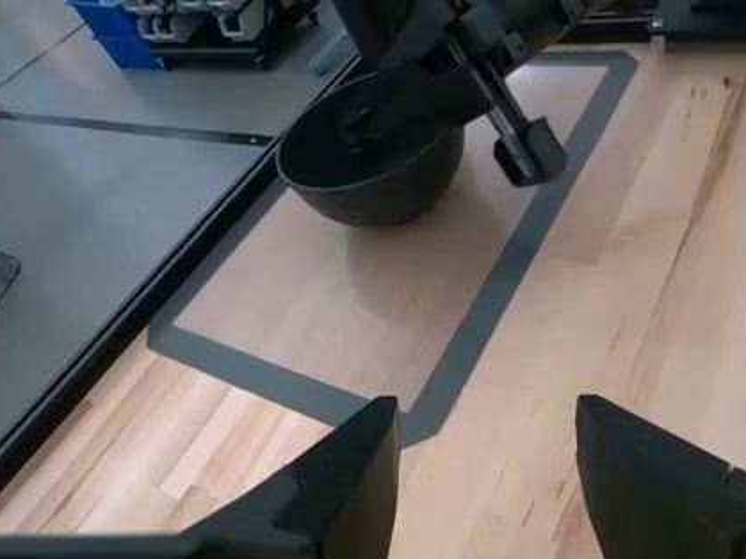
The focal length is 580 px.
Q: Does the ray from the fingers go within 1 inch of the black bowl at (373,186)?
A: Nope
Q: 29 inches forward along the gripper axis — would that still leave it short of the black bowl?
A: Nope
